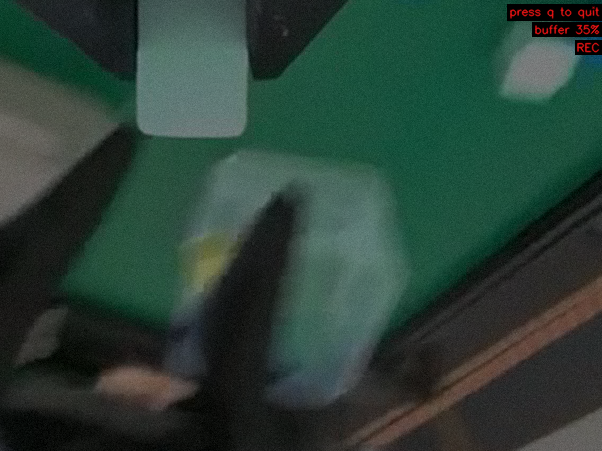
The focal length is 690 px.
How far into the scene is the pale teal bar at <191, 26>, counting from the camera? 8.9 cm
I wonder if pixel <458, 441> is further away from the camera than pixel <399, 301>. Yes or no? yes
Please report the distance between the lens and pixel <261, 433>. 20.8 cm
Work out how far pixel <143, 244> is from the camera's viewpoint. 56.9 cm
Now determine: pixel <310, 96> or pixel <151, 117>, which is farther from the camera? pixel <310, 96>
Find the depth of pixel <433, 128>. 45.9 cm
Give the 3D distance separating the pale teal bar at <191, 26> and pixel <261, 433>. 14.7 cm
